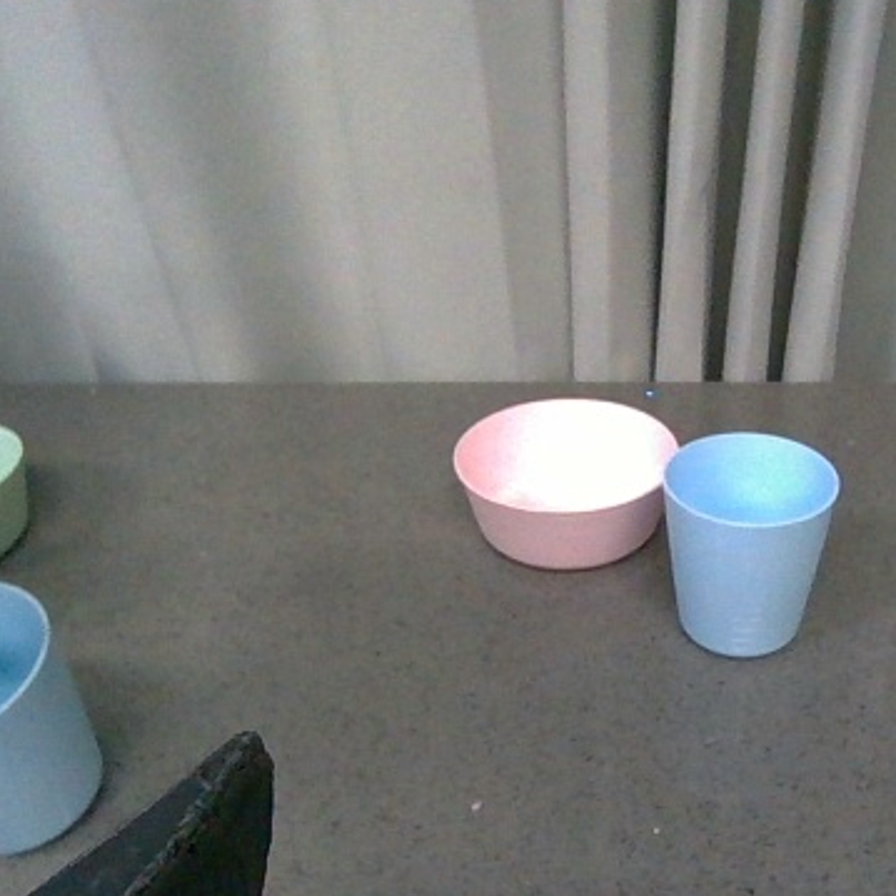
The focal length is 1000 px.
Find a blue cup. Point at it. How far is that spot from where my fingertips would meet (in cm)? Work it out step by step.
Where the fingertips would meet: pixel (675, 756), depth ≈ 10.0 cm
Blue cup: pixel (749, 497), depth ≈ 47.8 cm
Forward = object depth - fingertip depth = 47.8 - 10.0 = 37.8 cm
Right of the fingertips ≈ 6.5 cm
Down from the fingertips ≈ -4.0 cm
Distance = √(forward² + right² + down²) = √(37.8² + 6.5² + (-4.0)²) = 38.6 cm
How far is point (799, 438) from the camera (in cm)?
64.5
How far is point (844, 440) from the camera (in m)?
0.642
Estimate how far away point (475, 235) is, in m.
0.658
